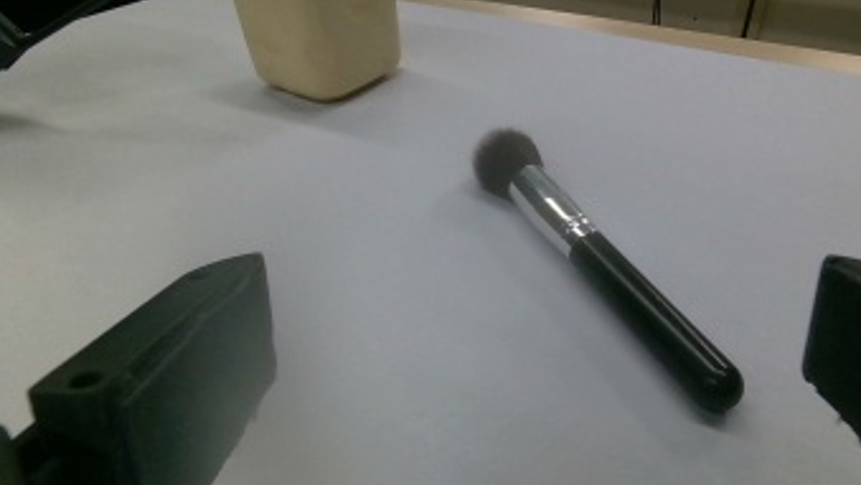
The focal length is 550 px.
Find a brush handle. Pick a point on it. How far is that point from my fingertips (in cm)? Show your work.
Where the fingertips would meet: at (530, 267), depth ≈ 11.2 cm
Brush handle: at (709, 377), depth ≈ 16.6 cm
Ahead = object depth − fingertip depth = 16.6 − 11.2 = 5.4 cm
Right of the fingertips ≈ 5.9 cm
Down from the fingertips ≈ 3.6 cm
Total distance = √(ahead² + right² + down²) = √(5.4² + 5.9² + 3.6²) = 8.8 cm
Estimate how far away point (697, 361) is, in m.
0.170
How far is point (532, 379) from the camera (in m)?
0.184
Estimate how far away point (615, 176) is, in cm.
27.8
